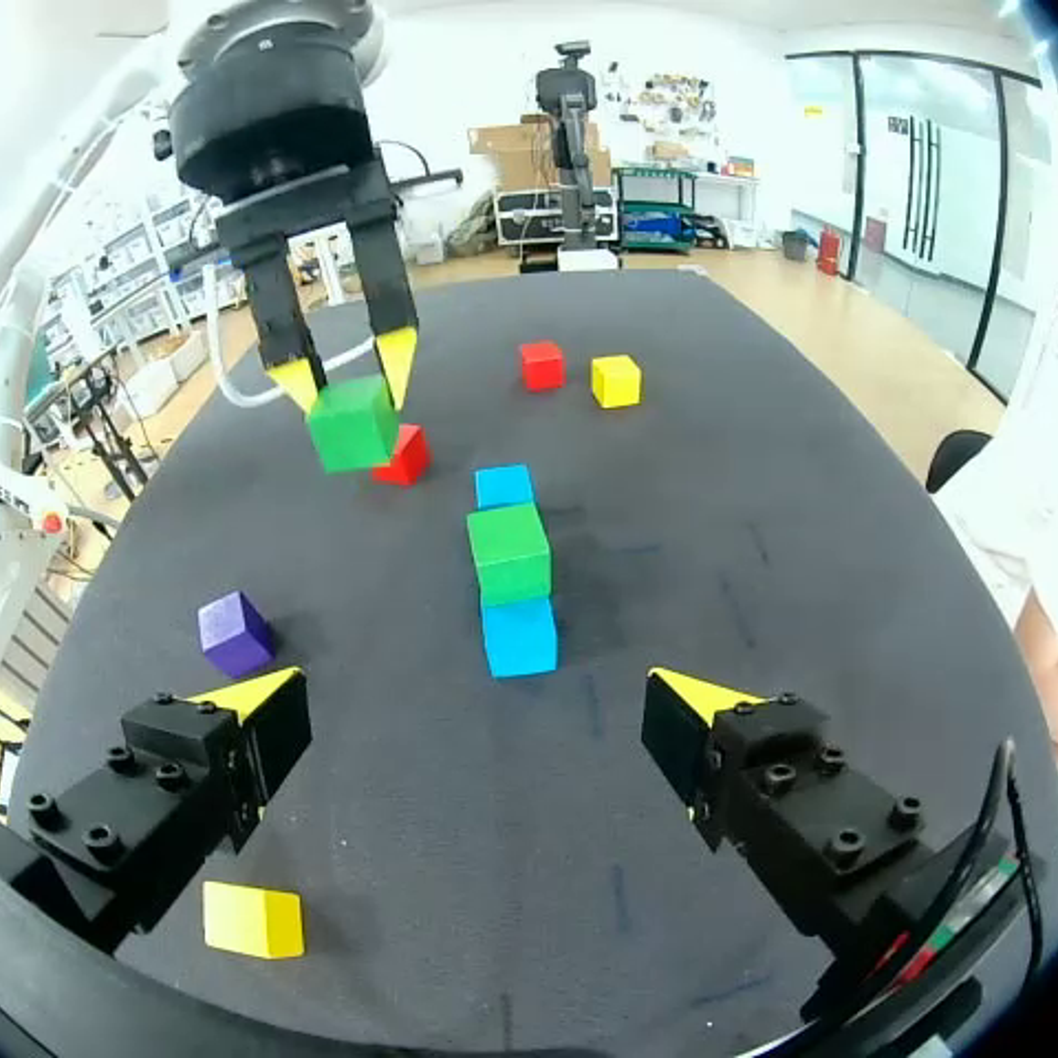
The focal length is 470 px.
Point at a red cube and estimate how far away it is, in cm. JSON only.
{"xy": [406, 463], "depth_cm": 30.2}
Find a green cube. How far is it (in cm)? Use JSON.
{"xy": [510, 545], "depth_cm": 18.5}
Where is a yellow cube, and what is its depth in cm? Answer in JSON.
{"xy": [613, 373], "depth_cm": 33.3}
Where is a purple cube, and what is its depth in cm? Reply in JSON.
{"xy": [236, 638], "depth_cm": 20.1}
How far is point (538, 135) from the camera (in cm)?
270.1
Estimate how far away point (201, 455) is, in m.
0.385
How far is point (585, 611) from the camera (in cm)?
22.7
